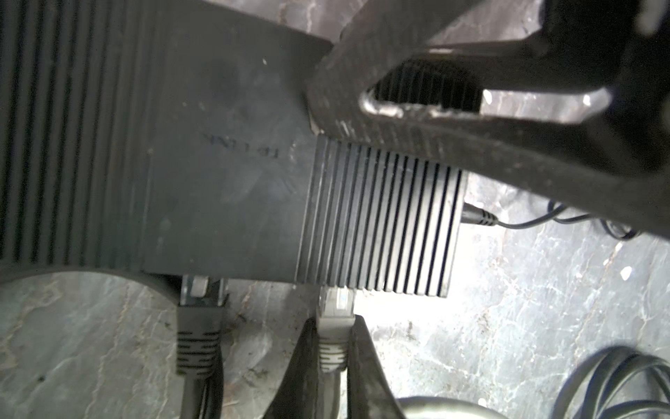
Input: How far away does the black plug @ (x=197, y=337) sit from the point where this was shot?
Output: Roughly 7.3cm
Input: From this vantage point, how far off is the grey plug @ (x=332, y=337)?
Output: Roughly 8.0cm
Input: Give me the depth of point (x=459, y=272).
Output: Roughly 11.1cm
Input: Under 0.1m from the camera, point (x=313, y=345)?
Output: Yes
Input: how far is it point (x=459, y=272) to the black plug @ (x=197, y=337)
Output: Roughly 10.9cm
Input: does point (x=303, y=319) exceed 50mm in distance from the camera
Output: Yes
